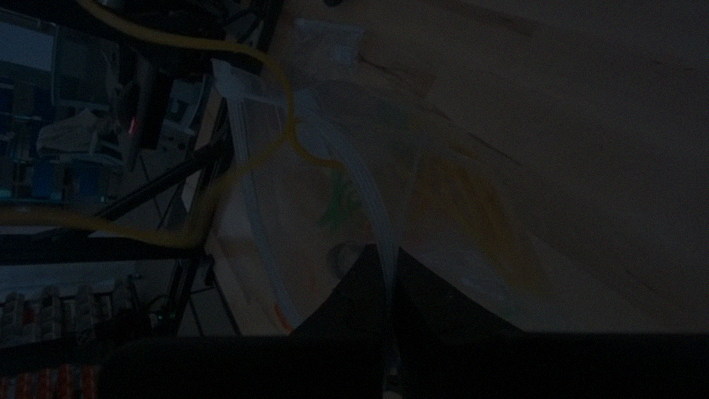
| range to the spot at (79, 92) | 171.7 centimeters |
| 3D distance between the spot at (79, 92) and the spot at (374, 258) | 216.3 centimeters |
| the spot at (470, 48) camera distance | 30.4 centimeters |
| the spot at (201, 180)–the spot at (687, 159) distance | 69.8 centimeters |
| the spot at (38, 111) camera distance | 374.3 centimeters |
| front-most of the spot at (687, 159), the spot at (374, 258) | The spot at (374, 258) |
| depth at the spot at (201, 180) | 70.2 centimeters |
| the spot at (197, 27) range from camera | 49.6 centimeters |
